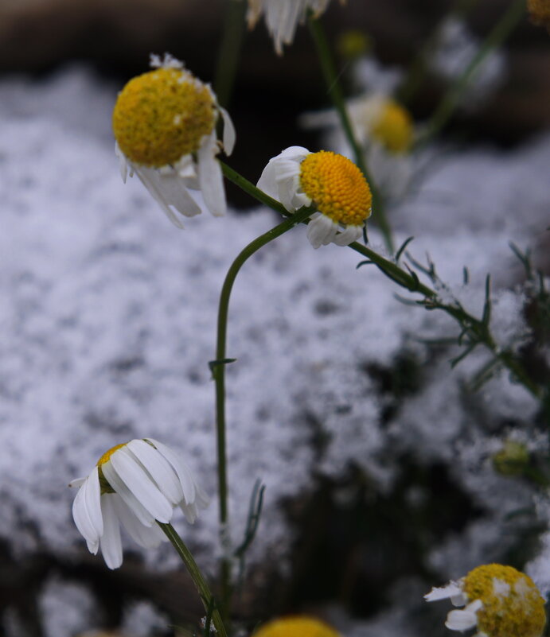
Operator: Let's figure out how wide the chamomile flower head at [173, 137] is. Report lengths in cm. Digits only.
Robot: 1.4
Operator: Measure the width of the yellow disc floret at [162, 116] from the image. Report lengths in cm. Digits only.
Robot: 1.3
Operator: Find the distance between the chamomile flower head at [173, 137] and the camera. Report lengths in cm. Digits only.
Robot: 12.3
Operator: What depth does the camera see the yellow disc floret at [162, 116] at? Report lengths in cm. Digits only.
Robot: 12.3
